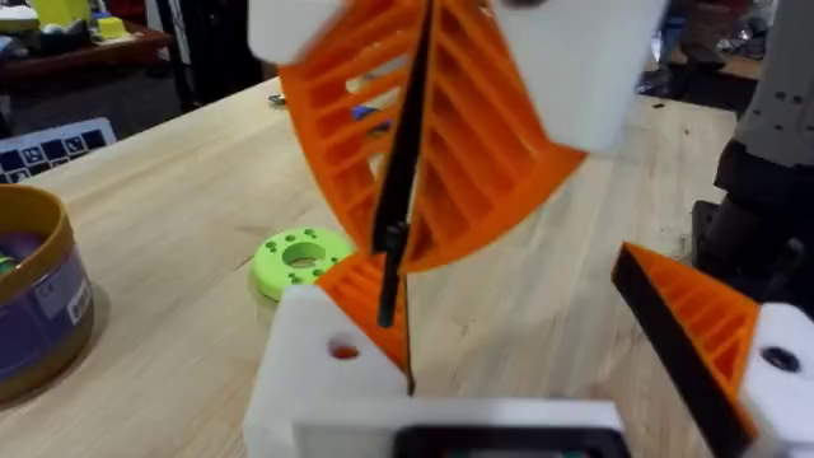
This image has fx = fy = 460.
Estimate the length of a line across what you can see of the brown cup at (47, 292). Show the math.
Real size ≈ 13.2 cm
Edges: (47, 192), (47, 381)
Size in pixels = 381 − 192 = 189 px
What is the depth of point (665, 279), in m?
0.149
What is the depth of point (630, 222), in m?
0.515
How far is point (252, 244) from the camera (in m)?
0.454
